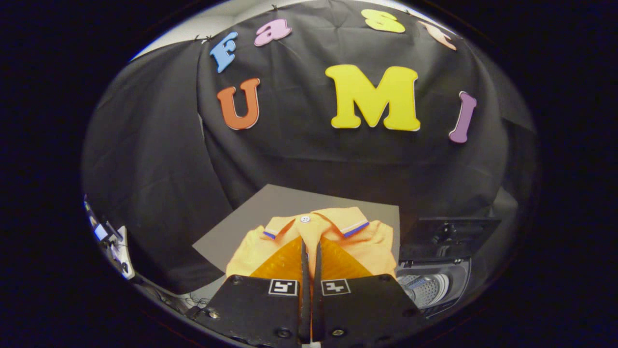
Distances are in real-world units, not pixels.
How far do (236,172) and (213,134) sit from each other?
1.026 ft

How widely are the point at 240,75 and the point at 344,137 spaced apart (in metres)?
0.63

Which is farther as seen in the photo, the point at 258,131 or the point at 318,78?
the point at 258,131

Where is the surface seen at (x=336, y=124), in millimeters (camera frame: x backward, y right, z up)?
(-576, 91, 230)

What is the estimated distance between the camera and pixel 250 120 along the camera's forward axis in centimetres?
66.9

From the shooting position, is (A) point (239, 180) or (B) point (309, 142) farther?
(A) point (239, 180)

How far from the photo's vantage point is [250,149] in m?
0.77

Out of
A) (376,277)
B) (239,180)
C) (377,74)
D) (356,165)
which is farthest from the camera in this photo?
(239,180)

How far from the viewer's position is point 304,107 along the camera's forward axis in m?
0.57

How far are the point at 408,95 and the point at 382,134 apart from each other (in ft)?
0.71

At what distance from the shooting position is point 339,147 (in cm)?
62.6

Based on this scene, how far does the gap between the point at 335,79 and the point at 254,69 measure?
394mm

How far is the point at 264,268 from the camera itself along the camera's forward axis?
0.08 meters

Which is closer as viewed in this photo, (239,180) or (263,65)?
(263,65)

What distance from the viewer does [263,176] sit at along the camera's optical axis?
82.3 centimetres

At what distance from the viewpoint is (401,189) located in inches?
25.19

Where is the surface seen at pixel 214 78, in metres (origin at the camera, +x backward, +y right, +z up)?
(-0.572, -0.577, 0.647)

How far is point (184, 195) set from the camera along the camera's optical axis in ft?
2.17

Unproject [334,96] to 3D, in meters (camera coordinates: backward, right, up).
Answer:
(-0.514, 0.079, 0.344)

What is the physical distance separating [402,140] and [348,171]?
0.28 meters

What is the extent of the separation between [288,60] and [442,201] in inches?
41.31

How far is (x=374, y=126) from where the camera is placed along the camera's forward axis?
535 millimetres

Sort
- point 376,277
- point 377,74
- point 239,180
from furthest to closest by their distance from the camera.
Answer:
point 239,180, point 377,74, point 376,277
